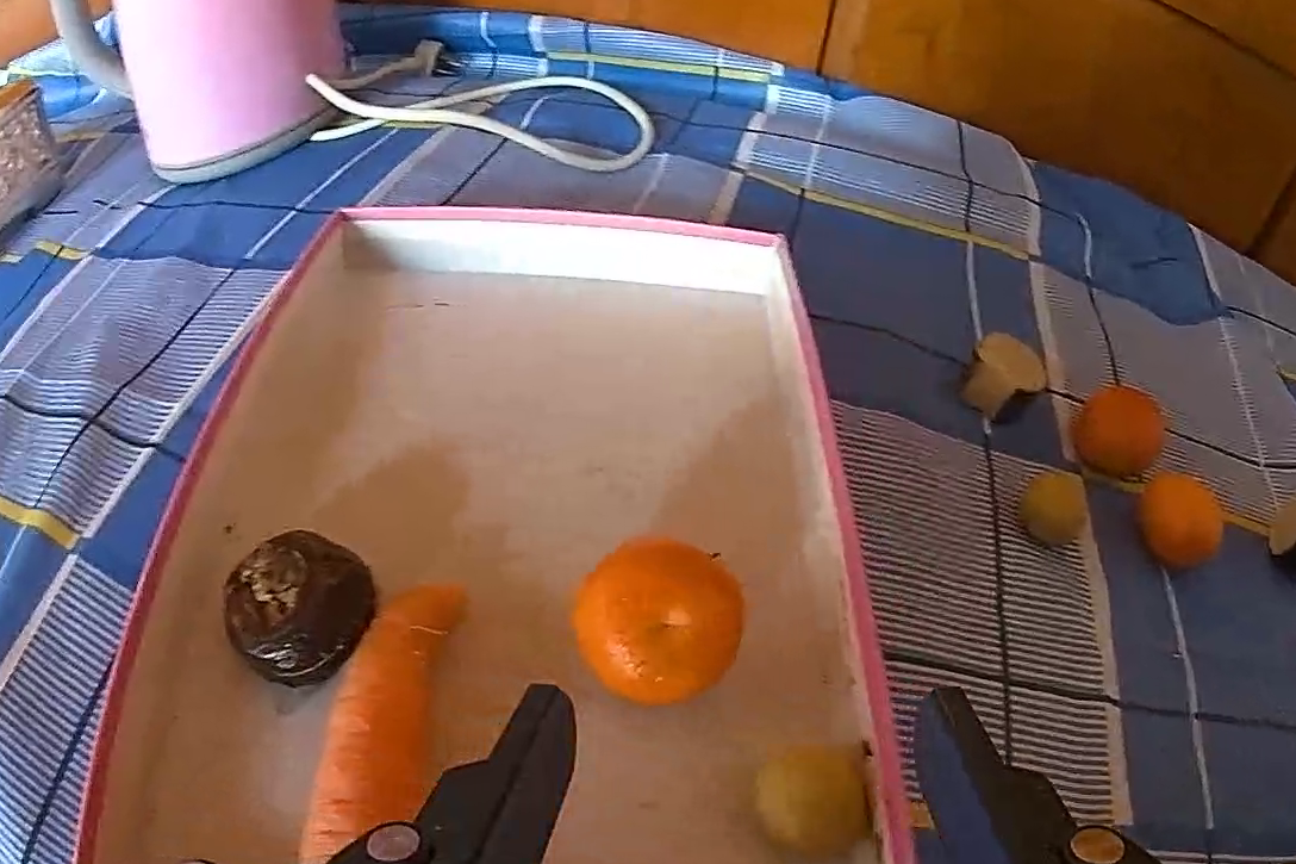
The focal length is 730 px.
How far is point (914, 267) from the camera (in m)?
0.35
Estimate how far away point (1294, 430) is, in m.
0.32
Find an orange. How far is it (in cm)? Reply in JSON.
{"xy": [659, 621], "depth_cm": 16.6}
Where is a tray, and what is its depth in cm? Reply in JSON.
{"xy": [729, 421], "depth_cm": 25.2}
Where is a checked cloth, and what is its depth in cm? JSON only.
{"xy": [1044, 250], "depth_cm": 38.1}
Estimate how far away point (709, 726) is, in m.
0.18
